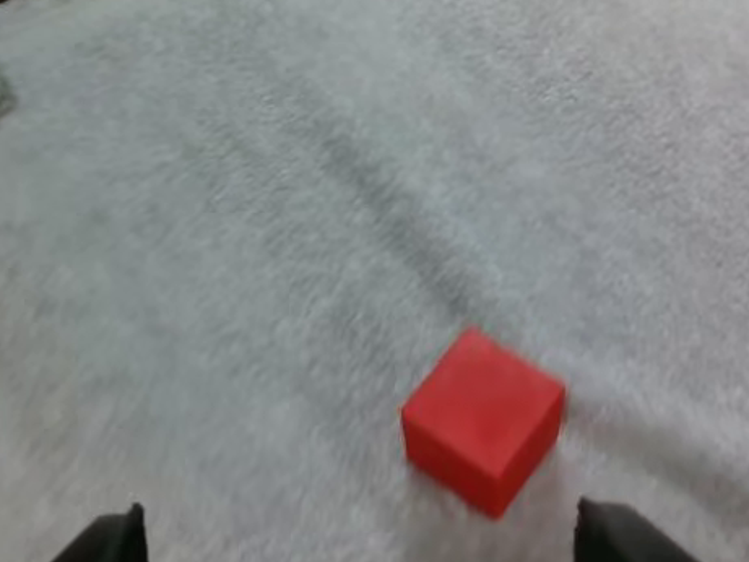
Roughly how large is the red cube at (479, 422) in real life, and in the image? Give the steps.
Real span ≈ 5.1 cm
Edge pixels: (439, 481), (523, 360)
Span in the image = √((523 − 439)² + (481 − 360)²) = 147 px
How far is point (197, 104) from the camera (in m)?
0.47
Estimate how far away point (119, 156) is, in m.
0.46
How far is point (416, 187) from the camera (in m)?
0.42
